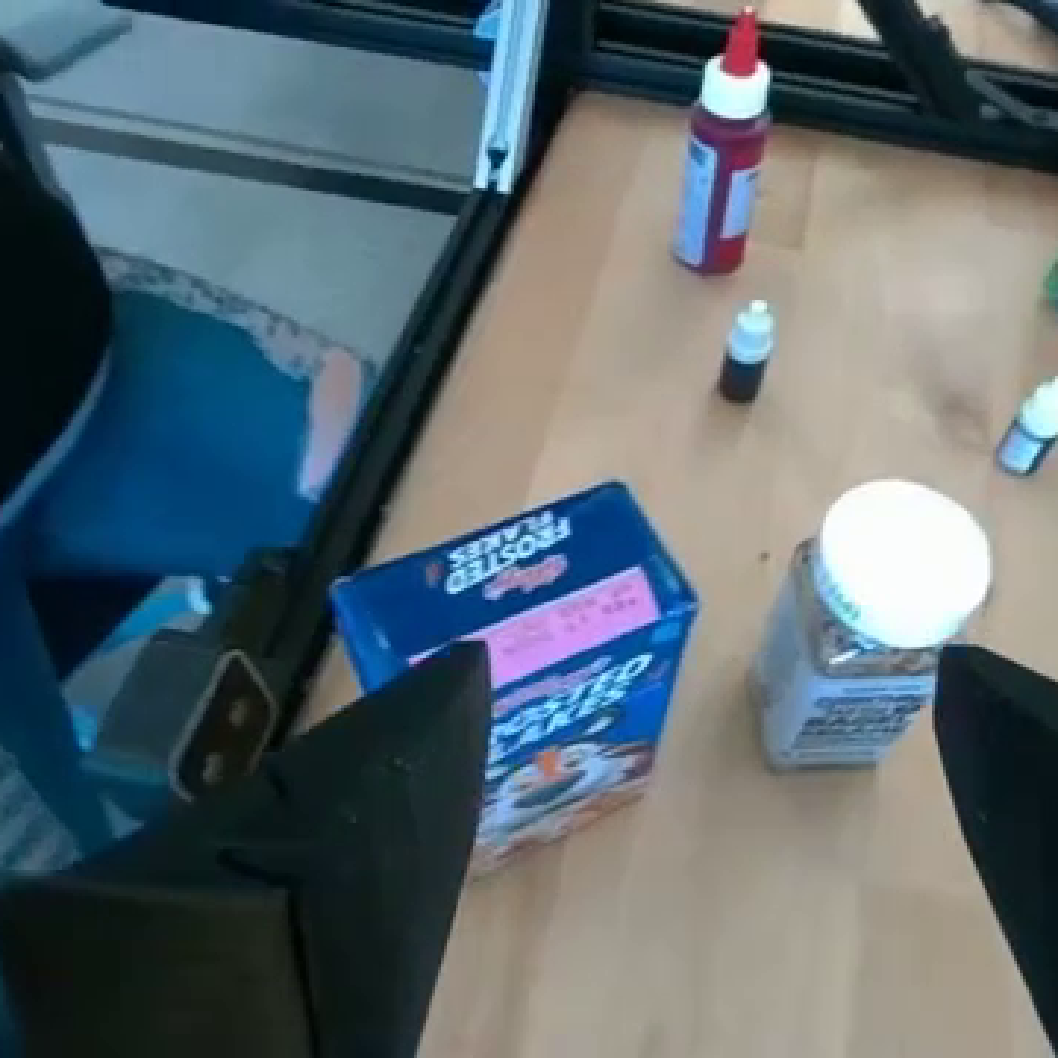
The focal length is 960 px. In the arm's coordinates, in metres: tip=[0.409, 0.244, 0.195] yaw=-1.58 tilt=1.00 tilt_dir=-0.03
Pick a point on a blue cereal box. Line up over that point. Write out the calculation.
Blue cereal box: at (536, 636)
Where the gripper would land: (643, 1015)
Gap right in the image ≈ -0.028 m
Gap up in the image ≈ 0.052 m
Image right, in the arm's axes = (cos(yaw), sin(yaw)) = (cos(-1.58), sin(-1.58)) = (-0.009, -1.000)
Image up, in the arm's axes = (-sin(yaw), cos(yaw)) = (1.000, -0.009)
Move = gap right × image right + gap up × image up = -0.028 × (-0.009, -1.000) + 0.052 × (1.000, -0.009) = (0.052, 0.028) m
New position = tip + move = (0.409, 0.244) + (0.052, 0.028) = (0.461, 0.272) m
Length of the move = √(0.052² + 0.028²) = 0.059 m
Lined up to begin with (within 0.02 m)? 0.059 ≥ 0.02, so no
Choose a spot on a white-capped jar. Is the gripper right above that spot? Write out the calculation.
White-capped jar: at (877, 615)
Where the gripper would land: (643, 1015)
Gap right in the image ≈ 0.054 m
Gap up in the image ≈ 0.075 m
Image right, in the arm's axes = (cos(yaw), sin(yaw)) = (cos(-1.58), sin(-1.58)) = (-0.009, -1.000)
Image up, in the arm's axes = (-sin(yaw), cos(yaw)) = (1.000, -0.009)
Move = gap right × image right + gap up × image up = 0.054 × (-0.009, -1.000) + 0.075 × (1.000, -0.009) = (0.075, -0.055) m
New position = tip + move = (0.409, 0.244) + (0.075, -0.055) = (0.484, 0.189) m
Length of the move = √(0.075² + (-0.055)²) = 0.093 m
Lined up (within 0.02 m)? 0.093 ≥ 0.02, so no
